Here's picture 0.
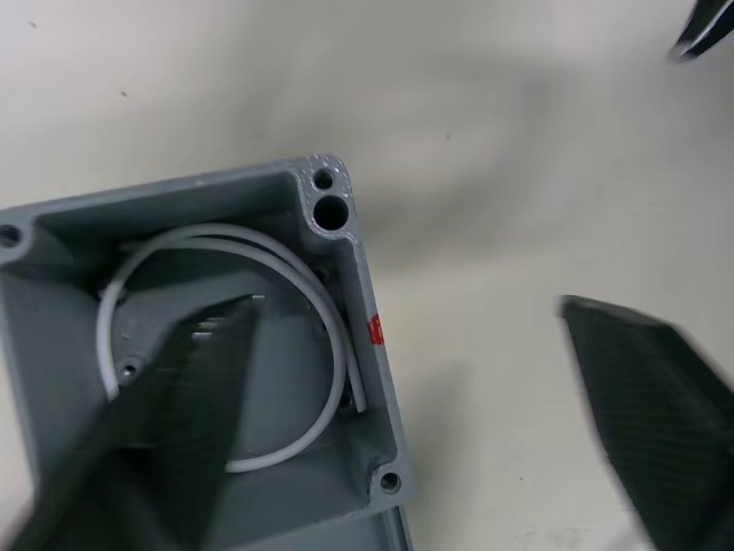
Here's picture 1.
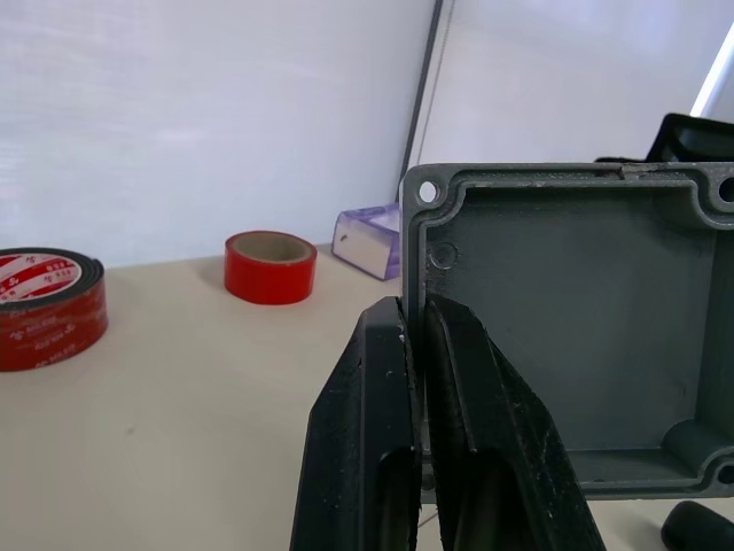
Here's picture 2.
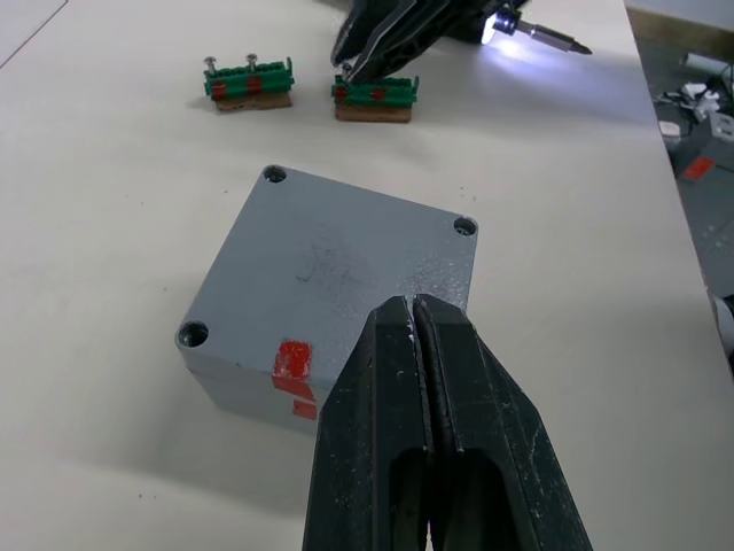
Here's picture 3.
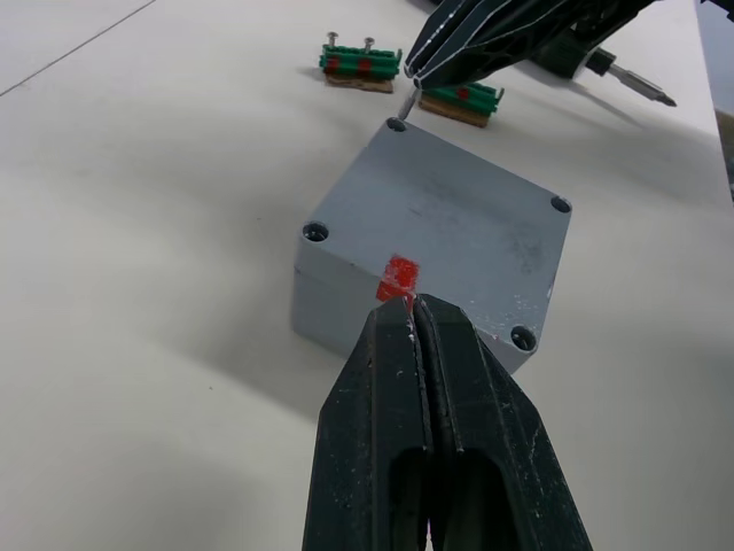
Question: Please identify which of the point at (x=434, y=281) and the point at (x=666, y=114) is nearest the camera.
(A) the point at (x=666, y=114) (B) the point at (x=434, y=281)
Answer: B

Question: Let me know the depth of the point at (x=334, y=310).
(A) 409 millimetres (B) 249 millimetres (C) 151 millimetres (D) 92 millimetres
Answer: C

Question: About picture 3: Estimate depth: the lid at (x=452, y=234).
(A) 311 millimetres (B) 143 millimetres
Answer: B

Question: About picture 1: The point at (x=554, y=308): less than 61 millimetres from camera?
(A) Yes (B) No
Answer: B

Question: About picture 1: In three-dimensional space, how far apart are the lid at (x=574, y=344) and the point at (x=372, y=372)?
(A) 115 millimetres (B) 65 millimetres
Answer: B

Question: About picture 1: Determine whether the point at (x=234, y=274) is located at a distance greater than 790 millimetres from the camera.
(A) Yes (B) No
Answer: B

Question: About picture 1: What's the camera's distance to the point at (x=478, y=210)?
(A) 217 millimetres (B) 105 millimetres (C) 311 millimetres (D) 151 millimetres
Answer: B

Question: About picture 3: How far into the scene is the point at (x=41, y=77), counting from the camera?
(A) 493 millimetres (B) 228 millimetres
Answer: B

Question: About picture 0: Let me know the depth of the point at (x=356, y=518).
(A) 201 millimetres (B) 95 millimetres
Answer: B

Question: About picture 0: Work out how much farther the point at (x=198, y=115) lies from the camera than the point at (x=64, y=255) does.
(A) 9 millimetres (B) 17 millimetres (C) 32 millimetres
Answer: C

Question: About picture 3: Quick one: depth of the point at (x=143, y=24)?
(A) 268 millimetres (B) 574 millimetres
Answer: A

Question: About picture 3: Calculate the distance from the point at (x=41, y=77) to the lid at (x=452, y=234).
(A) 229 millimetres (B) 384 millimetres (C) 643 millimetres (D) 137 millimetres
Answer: A

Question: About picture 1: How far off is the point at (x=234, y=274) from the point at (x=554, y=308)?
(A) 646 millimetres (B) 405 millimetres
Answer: B

